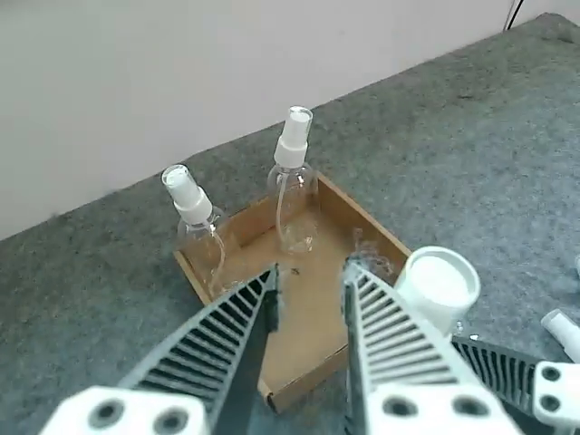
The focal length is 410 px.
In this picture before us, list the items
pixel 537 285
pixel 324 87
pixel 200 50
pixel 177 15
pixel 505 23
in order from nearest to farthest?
pixel 537 285 → pixel 177 15 → pixel 200 50 → pixel 324 87 → pixel 505 23

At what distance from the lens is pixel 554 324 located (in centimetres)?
31.5

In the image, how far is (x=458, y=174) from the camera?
1.405 feet

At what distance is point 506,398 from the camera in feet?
0.476

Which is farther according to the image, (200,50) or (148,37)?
(200,50)

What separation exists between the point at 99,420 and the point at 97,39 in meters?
0.378

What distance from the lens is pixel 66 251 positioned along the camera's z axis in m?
0.421

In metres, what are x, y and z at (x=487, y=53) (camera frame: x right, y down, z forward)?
(0.275, -0.227, 0.572)

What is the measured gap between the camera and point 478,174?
42.5 cm

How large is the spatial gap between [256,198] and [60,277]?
0.207m

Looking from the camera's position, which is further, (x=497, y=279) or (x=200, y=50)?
(x=200, y=50)

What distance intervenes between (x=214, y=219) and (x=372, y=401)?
0.237 meters

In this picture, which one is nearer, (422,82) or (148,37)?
(148,37)

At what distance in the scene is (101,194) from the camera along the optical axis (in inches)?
18.42

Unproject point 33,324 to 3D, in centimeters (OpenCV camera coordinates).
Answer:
(-23.0, 9.7, 36.9)

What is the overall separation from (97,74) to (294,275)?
0.264 m

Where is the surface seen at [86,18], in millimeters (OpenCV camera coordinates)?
(-175, -171, 353)

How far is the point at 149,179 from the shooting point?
18.86 inches

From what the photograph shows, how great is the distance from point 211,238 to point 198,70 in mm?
212

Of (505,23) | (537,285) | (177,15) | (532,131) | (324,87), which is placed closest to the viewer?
(537,285)

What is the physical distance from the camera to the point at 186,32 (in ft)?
1.312

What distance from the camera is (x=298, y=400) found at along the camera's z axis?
0.986ft

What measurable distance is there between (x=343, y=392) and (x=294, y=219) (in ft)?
0.552
